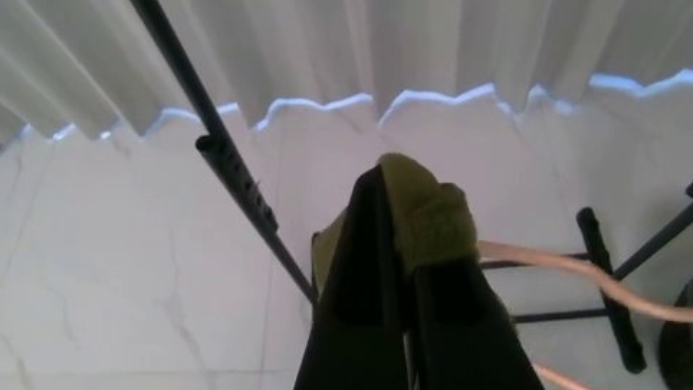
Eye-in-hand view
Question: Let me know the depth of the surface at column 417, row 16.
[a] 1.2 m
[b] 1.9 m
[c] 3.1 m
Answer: a

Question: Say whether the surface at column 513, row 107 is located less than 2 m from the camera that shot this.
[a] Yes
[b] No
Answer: a

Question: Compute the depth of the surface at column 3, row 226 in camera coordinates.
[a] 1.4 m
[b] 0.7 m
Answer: a

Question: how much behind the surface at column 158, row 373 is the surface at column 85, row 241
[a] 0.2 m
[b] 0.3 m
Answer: a

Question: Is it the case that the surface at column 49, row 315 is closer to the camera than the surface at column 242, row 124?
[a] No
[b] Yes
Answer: b

